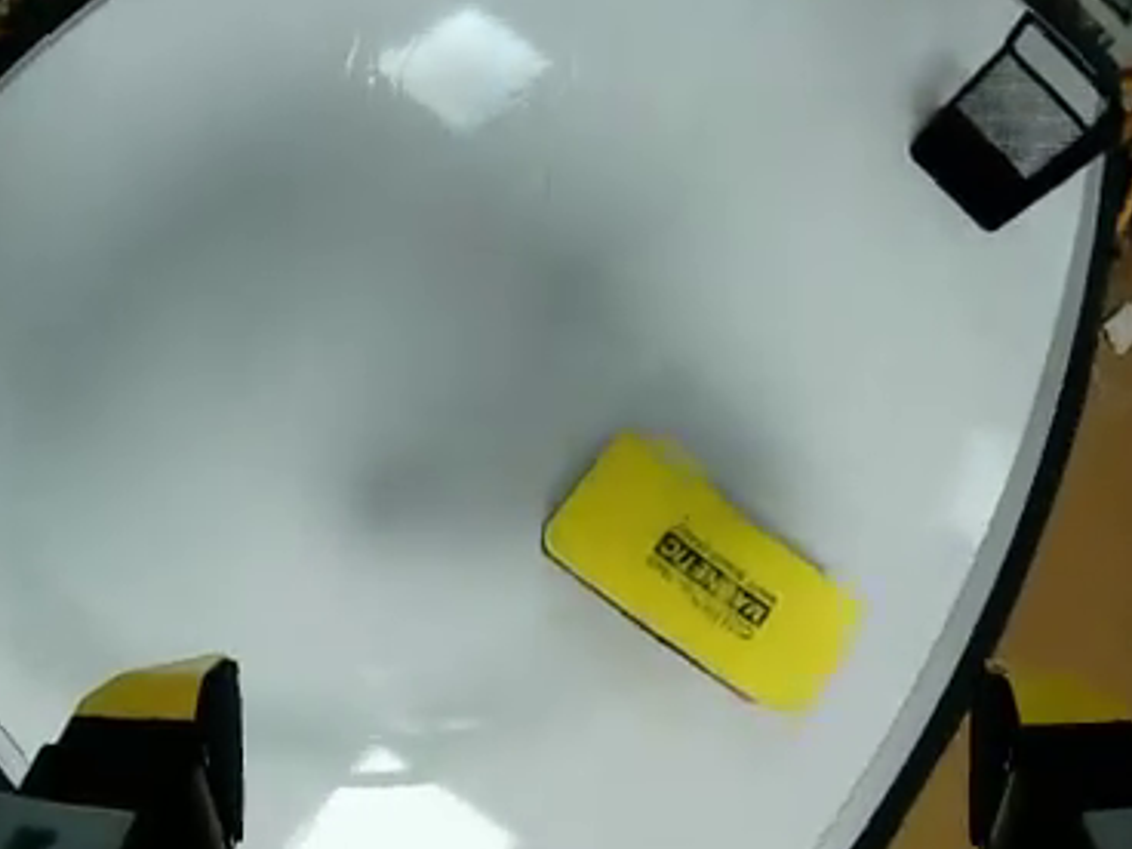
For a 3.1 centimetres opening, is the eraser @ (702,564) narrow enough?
Nope
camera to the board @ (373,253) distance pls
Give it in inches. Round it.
It's 9 inches away.
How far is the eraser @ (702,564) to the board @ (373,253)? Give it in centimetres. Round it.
Somewhere around 17 centimetres.
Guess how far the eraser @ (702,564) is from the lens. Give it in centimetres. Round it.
Its depth is about 20 centimetres.
